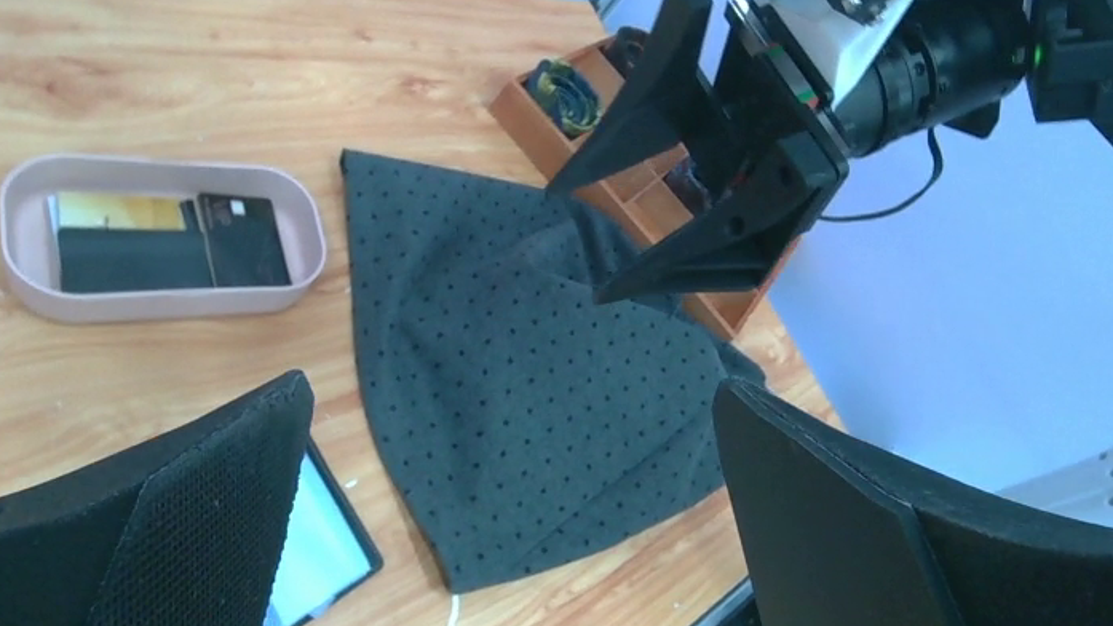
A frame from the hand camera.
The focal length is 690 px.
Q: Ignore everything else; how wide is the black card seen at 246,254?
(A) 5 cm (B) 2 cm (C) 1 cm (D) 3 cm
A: A
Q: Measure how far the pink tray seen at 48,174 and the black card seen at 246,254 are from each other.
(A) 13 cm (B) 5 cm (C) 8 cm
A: A
